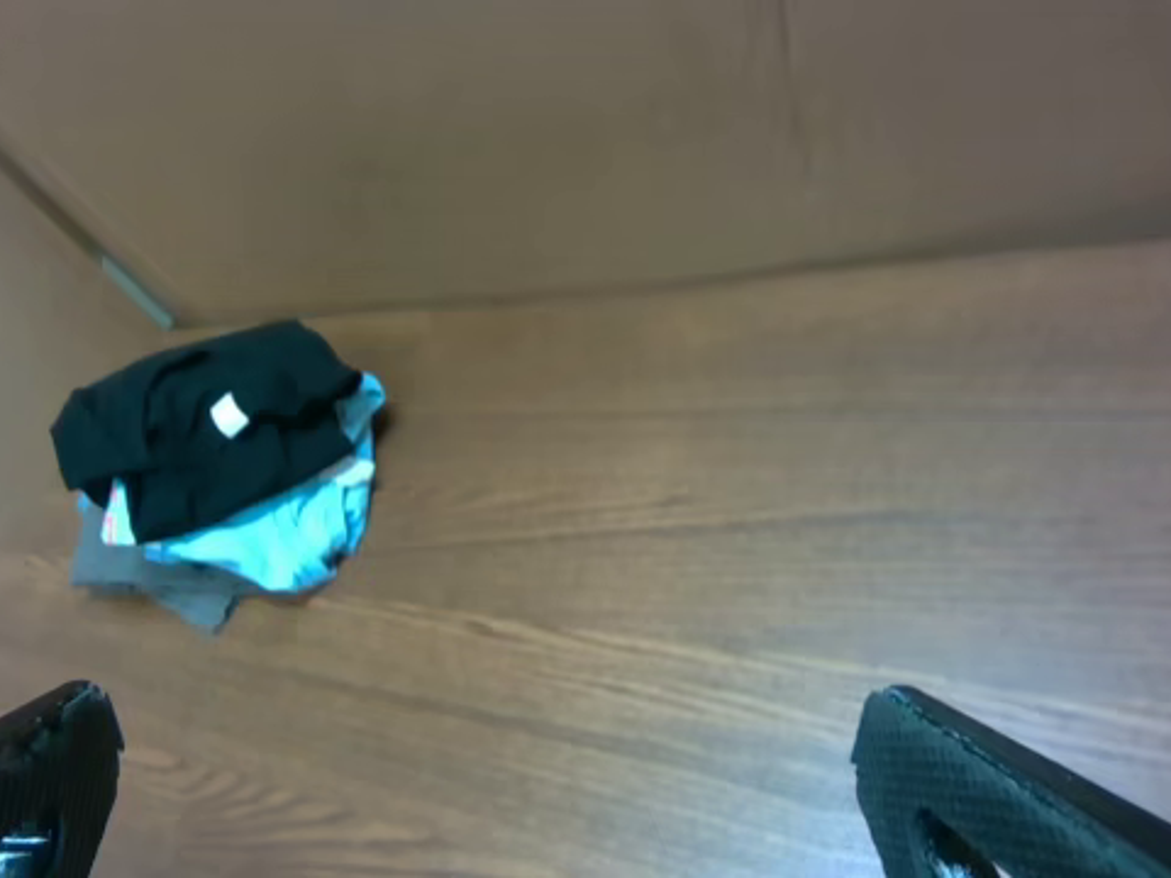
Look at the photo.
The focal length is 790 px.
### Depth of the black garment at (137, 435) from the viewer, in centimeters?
71.2 cm

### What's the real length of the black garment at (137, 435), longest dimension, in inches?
10.2 in

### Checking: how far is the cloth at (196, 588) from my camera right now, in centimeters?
75.6 cm

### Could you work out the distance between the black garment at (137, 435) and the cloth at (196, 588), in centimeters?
15.8 cm

